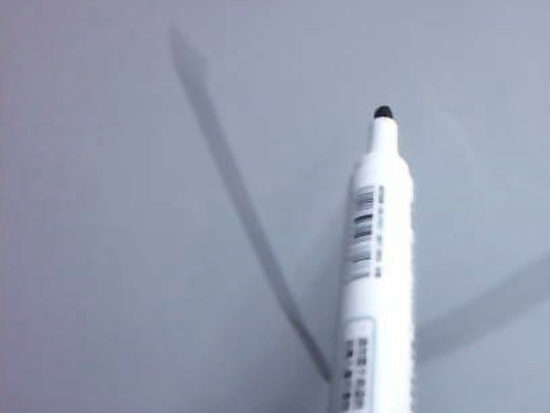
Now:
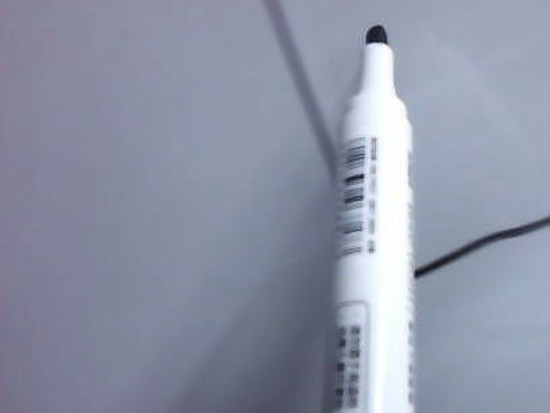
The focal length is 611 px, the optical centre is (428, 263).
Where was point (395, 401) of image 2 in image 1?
moved
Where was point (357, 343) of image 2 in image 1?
moved
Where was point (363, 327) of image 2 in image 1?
moved
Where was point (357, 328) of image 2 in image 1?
moved
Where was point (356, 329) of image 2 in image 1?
moved
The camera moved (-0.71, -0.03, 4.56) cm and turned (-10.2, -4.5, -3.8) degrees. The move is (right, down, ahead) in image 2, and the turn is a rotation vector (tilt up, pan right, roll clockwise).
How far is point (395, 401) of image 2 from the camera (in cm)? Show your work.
In image 1: it moved, so can't triangulate
Estimated depth ≈ 9.6 cm
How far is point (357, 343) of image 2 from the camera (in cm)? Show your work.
In image 1: it moved, so can't triangulate
Estimated depth ≈ 9.8 cm
